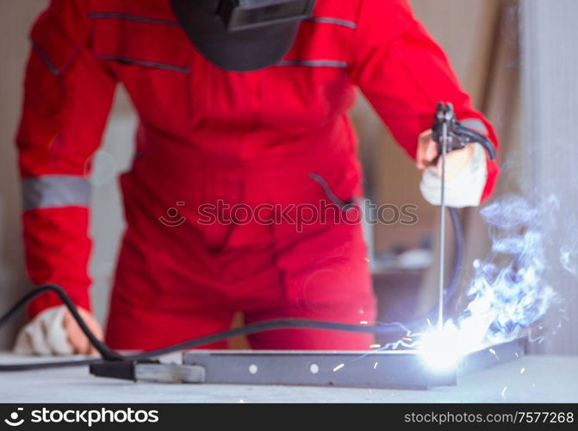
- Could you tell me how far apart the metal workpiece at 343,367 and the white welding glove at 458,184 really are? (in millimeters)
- Close to 462 mm.
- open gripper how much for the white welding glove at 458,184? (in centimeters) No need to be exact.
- 11 cm wide.
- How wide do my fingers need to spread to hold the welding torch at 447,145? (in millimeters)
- 87 mm or so.
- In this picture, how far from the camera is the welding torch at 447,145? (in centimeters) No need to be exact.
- It's roughly 159 cm from the lens.
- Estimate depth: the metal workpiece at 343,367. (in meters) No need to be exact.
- Close to 1.44 m.
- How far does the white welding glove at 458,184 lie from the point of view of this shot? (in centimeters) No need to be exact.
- 177 cm.
